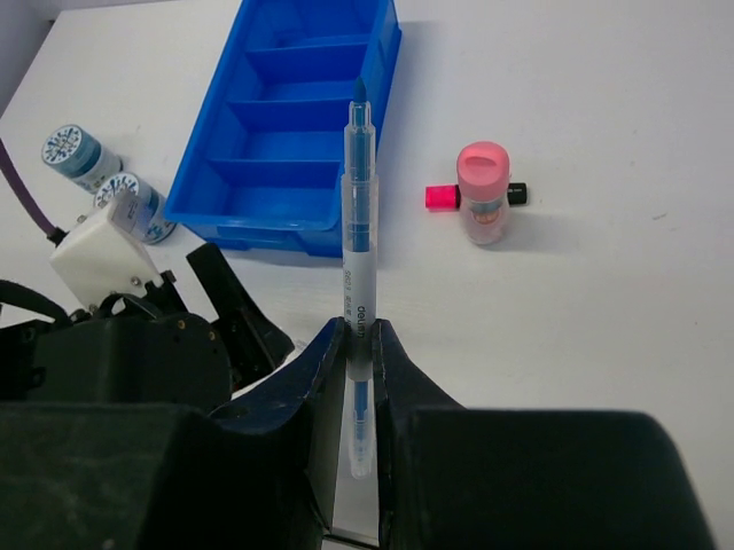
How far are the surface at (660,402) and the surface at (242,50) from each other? 592 millimeters
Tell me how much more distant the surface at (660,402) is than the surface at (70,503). 346 millimeters
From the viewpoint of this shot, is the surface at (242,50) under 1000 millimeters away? yes
